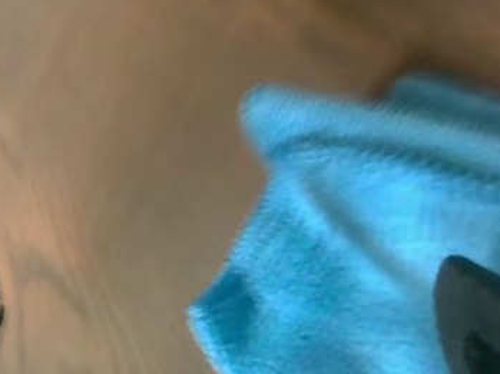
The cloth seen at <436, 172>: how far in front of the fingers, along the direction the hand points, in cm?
Around 3.8 centimeters to go.

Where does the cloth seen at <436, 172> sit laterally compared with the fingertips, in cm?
6.2 centimeters right, approximately.

